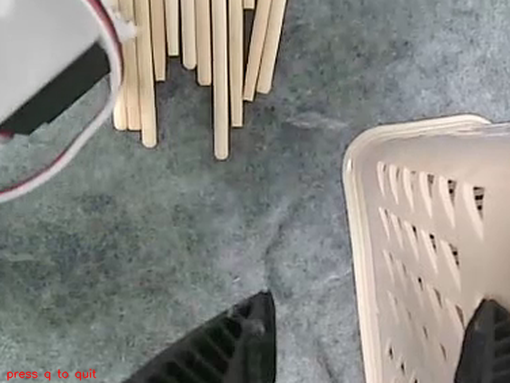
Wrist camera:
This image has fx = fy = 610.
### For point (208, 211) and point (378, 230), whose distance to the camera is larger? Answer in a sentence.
I'd go with point (208, 211).

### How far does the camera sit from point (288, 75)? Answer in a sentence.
Point (288, 75) sits about 25.8 cm away.

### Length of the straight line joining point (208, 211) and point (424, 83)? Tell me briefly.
approx 10.7 cm

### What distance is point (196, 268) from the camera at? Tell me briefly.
Looks like 26.5 cm.

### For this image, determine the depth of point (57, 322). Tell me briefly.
Looks like 26.4 cm.

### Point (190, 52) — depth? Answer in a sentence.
The depth is 25.0 cm.

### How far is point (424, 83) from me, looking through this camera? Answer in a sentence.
The depth is 26.2 cm.

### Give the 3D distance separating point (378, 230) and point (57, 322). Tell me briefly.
Roughly 14.0 cm.

